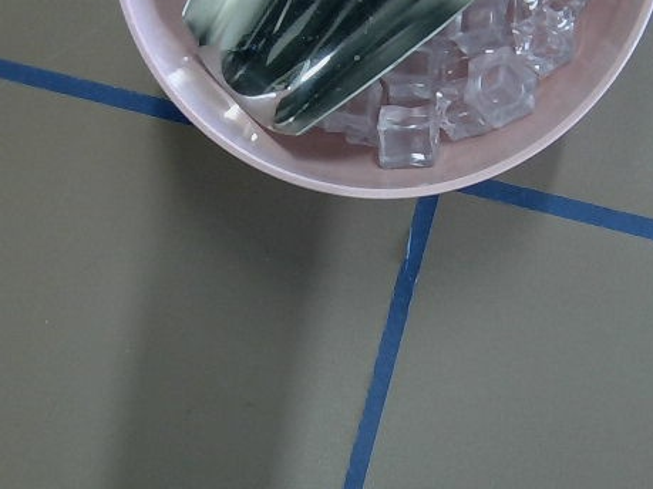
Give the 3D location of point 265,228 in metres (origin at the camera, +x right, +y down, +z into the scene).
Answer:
(-0.032, -0.009, 0.341)

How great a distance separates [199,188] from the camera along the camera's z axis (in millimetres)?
343

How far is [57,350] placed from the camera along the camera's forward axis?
1.174 ft

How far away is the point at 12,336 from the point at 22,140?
0.105m

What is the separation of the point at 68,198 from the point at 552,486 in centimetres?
29.3

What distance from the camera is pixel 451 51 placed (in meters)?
0.277

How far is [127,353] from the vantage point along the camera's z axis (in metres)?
0.354

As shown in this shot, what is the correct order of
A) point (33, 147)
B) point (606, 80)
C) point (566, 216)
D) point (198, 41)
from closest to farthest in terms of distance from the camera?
point (606, 80) → point (198, 41) → point (566, 216) → point (33, 147)

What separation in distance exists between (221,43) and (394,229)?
0.413 feet

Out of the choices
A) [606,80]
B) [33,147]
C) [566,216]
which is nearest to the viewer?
[606,80]

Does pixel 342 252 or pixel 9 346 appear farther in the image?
pixel 9 346

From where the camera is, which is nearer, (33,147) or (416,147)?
(416,147)

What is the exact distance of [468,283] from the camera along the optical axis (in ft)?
1.092

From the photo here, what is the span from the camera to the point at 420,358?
0.339m

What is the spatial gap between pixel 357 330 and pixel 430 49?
14.6cm

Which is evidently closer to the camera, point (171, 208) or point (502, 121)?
point (502, 121)

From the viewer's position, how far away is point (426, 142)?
11.09 inches

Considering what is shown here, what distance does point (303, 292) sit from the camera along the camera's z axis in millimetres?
342

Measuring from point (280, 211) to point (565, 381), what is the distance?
0.554 ft

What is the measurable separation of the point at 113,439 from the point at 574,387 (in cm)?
24.3

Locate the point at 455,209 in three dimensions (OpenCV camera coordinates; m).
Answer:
(0.065, -0.018, 0.330)

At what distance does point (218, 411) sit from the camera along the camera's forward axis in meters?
0.352

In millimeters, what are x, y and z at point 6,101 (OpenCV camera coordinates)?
(-169, -76, 349)
